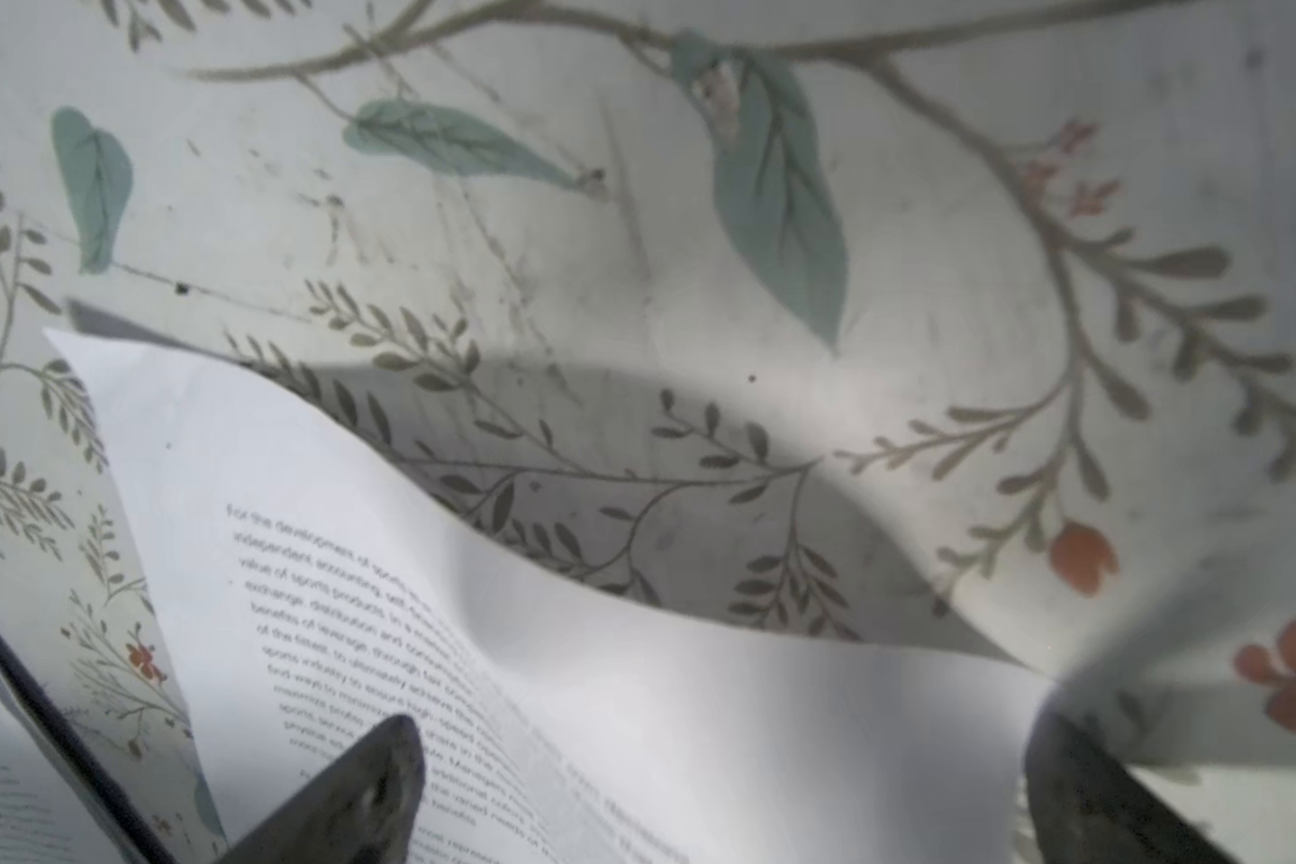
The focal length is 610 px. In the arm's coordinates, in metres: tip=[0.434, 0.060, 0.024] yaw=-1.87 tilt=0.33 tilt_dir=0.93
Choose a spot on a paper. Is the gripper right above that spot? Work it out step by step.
Paper: pixel (10, 811)
Spot straight below the gripper: (746, 679)
Error right in the image ≈ -0.308 m
Error up in the image ≈ -0.149 m
Image right, in the arm's axes = (cos(yaw), sin(yaw)) = (cos(-1.87), sin(-1.87)) = (-0.295, -0.956)
Image up, in the arm's axes = (-sin(yaw), cos(yaw)) = (0.956, -0.295)
Move = error right × image right + error up × image up = -0.308 × (-0.295, -0.956) + (-0.149) × (0.956, -0.295) = (-0.052, 0.338) m
Target = tip + move = (0.434, 0.060) + (-0.052, 0.338) = (0.382, 0.398) m
Length of the move = √((-0.052)² + 0.338²) = 0.342 m
Lined up (within 0.02 m)? 0.342 ≥ 0.02, so no
